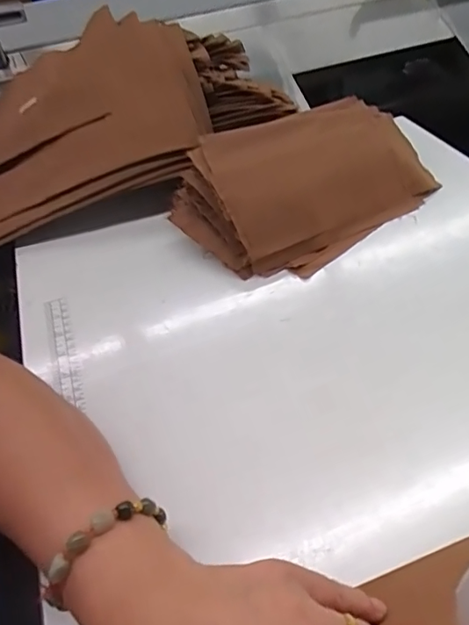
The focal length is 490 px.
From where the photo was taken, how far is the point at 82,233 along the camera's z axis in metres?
0.55

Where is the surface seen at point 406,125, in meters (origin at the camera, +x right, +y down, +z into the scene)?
(0.226, -0.247, 0.649)

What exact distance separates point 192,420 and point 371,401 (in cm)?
19.3

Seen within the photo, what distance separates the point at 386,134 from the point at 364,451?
344 mm

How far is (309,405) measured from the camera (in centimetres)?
53.1

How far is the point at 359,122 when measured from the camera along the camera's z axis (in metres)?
0.53

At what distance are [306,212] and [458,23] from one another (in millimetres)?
723

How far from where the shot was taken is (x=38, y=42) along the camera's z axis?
2.605ft

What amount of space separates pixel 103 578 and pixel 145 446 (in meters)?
0.30

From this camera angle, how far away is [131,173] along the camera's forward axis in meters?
0.53

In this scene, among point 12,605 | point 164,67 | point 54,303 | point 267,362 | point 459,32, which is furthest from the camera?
point 459,32

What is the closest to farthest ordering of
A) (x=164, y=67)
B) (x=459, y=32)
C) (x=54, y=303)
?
(x=54, y=303), (x=164, y=67), (x=459, y=32)

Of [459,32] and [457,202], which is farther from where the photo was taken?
[459,32]

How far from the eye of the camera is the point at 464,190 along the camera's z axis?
550 millimetres

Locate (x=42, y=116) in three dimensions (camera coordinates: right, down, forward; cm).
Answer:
(-22.7, -23.2, 58.3)

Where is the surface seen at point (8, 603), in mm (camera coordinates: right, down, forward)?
(-319, 411, 696)

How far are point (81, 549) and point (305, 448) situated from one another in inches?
12.97

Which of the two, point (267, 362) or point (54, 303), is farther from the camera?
point (267, 362)

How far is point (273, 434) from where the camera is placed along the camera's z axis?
54.0cm

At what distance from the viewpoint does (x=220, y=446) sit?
54.3 centimetres

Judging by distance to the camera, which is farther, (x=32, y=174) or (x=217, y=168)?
(x=32, y=174)

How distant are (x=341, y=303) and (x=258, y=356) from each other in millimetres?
101

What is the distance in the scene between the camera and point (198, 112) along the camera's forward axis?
580 millimetres
